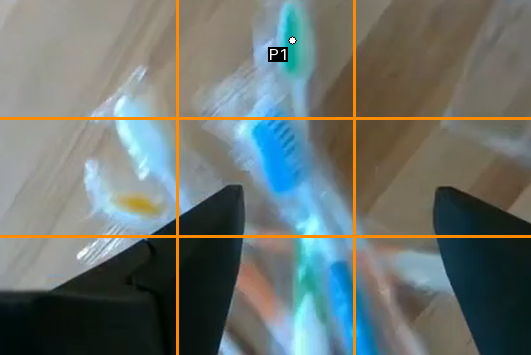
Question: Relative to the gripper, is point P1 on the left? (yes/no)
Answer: yes

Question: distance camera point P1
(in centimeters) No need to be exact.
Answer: ~16 cm

